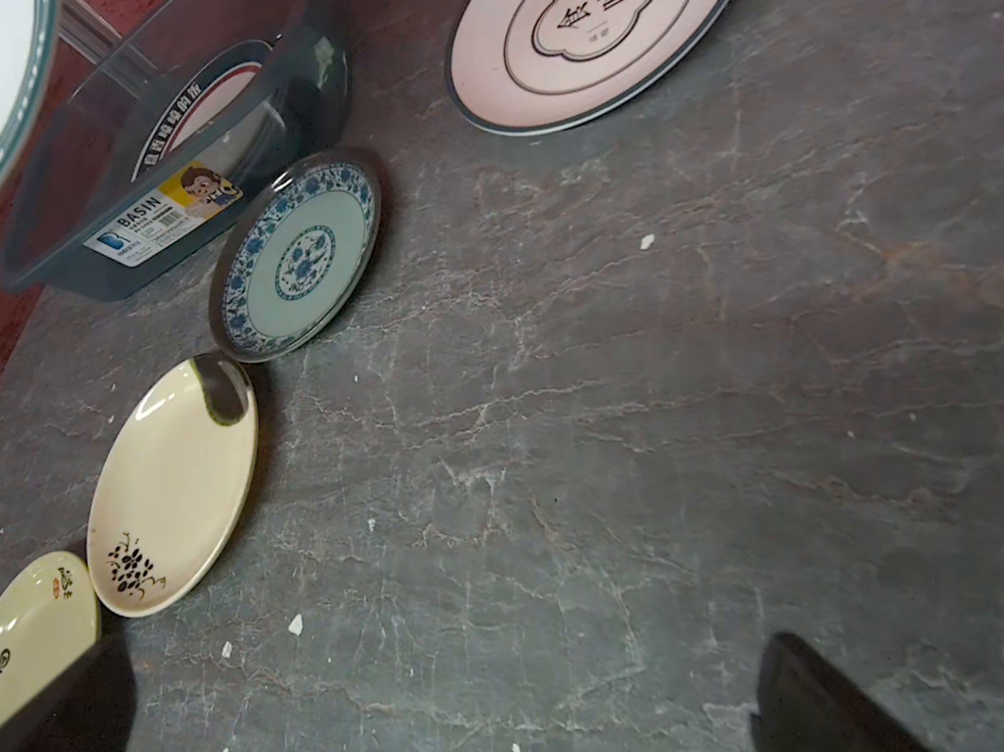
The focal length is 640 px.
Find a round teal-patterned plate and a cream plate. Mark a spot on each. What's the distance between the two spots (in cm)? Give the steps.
Round teal-patterned plate: at (303, 239), depth ~ 44.4 cm
Cream plate: at (171, 490), depth ~ 40.7 cm
Offset in the image plane ~ 17.3 cm
Depth offset = 44.4 - 40.7 = 3.7 cm
Distance = sqrt(offset in the image plane**2 + depth offset**2) = sqrt(17.3**2 + 3.7**2) = 17.7 cm
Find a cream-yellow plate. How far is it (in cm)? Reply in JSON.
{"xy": [39, 632], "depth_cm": 42.3}
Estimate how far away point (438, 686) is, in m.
0.260
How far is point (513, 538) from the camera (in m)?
0.269
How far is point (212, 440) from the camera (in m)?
0.405
